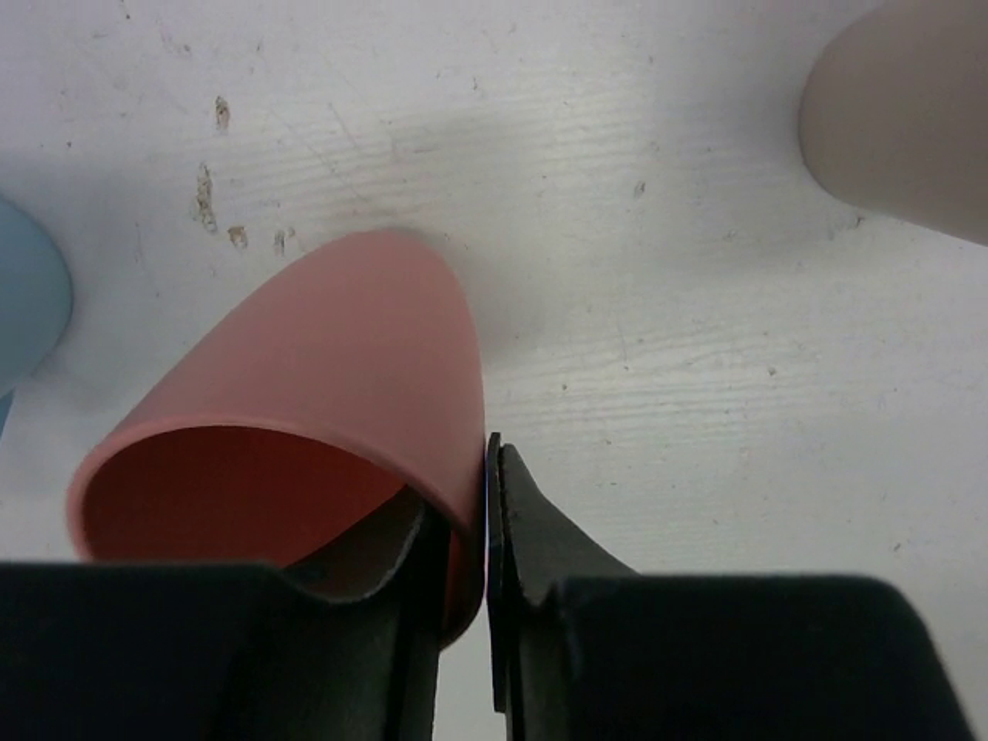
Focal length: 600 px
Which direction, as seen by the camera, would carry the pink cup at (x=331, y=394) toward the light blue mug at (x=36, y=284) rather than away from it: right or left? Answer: left
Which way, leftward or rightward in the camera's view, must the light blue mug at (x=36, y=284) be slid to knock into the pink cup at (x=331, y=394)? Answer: rightward
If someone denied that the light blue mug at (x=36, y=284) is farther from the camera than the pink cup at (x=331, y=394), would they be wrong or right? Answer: wrong
